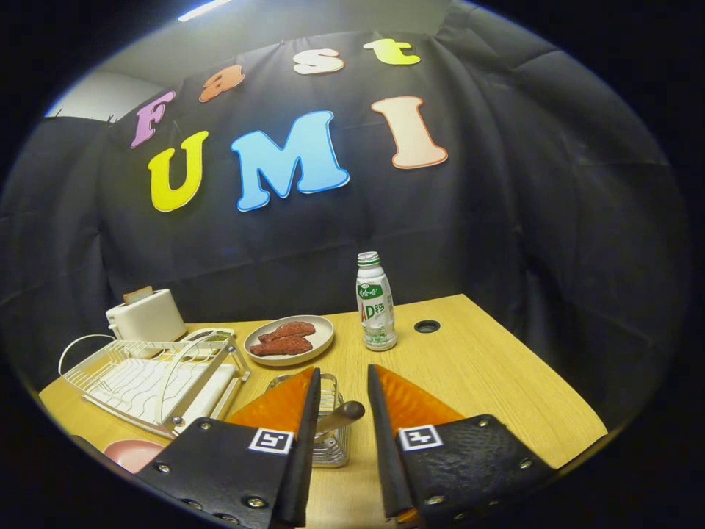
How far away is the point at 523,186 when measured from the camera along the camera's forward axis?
1.750 feet

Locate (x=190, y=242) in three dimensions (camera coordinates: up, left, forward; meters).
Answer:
(0.088, 0.528, 0.658)

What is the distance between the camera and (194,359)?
1.335ft

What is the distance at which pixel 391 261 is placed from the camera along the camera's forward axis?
25.43 inches

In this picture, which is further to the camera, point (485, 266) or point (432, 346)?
point (485, 266)

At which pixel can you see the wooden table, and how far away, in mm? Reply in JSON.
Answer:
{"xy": [492, 367], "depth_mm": 282}

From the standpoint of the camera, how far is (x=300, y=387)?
10.8 centimetres

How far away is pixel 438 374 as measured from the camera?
1.002 feet

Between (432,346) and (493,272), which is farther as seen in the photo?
(493,272)

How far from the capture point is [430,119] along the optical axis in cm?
56.8

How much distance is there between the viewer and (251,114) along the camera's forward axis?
59.1 centimetres

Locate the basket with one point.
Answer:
(330, 441)

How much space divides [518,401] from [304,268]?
0.607m

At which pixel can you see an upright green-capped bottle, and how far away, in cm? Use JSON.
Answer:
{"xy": [374, 302], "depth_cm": 38.8}

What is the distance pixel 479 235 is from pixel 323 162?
49.7cm

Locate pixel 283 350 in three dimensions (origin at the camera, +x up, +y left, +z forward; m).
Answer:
(-0.192, 0.136, 0.431)

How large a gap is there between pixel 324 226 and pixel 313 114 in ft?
1.338

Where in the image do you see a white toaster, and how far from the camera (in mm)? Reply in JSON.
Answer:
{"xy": [147, 316], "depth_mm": 438}

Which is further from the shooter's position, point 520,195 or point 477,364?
point 520,195

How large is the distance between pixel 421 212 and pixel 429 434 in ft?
2.054

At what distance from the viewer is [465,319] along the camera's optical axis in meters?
0.476
